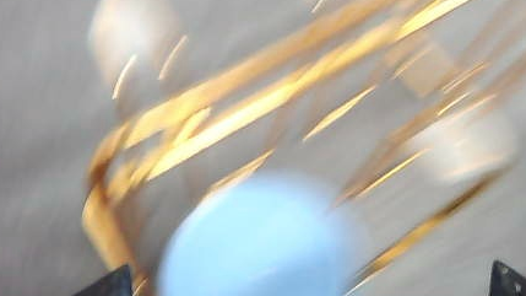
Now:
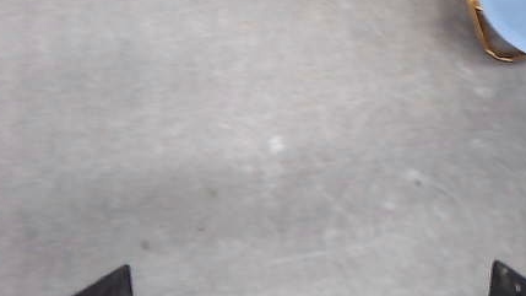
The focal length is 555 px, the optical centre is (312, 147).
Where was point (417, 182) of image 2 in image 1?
out of view
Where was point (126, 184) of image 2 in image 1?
out of view
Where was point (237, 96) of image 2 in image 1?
out of view
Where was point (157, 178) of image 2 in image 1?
out of view
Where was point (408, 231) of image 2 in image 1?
out of view
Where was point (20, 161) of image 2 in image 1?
out of view
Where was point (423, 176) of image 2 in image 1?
out of view
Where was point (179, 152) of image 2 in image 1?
out of view
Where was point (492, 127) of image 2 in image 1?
out of view
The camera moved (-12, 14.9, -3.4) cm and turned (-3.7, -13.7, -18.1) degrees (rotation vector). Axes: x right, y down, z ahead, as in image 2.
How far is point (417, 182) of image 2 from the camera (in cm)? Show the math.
Match in image 1: out of view, so can't triangulate
Estimated depth ≈ 30.7 cm
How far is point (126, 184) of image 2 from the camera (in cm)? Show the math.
Match in image 1: out of view, so can't triangulate
Estimated depth ≈ 29.2 cm
